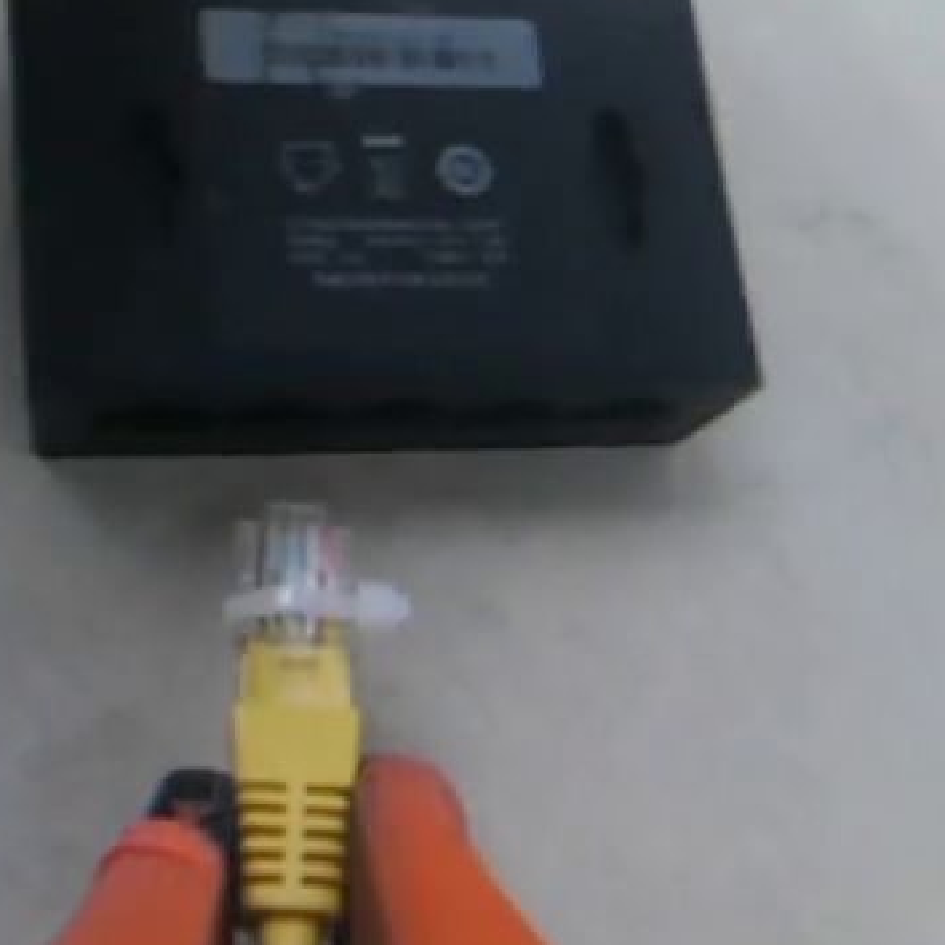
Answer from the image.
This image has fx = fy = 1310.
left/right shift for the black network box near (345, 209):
right 0.6 centimeters
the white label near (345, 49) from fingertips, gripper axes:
right 0.6 centimeters / up 6.9 centimeters / forward 5.8 centimeters
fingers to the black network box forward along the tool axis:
4.6 centimeters
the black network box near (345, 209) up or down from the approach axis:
up
